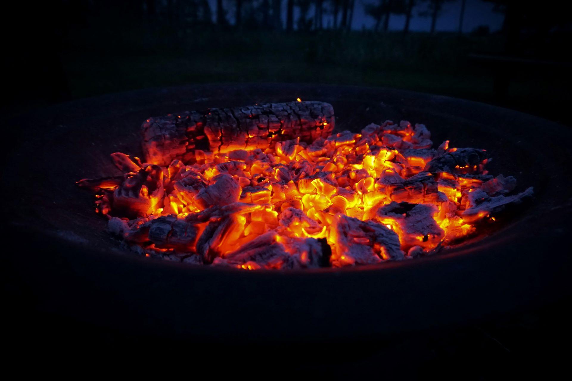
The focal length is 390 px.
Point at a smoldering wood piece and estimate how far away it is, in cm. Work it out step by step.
Pixel: (234, 128)
Edges: (143, 142), (333, 116)
Apparent size = √((333 − 143)² + (142 − 116)²) = 192 px
Actual size ≈ 28.0 cm
Depth = focal length × actual size / apparent size = 390 × 28.0 / 192 = 56.9 cm
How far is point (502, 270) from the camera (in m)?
0.25
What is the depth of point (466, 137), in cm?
54.0
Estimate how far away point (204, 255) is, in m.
0.35
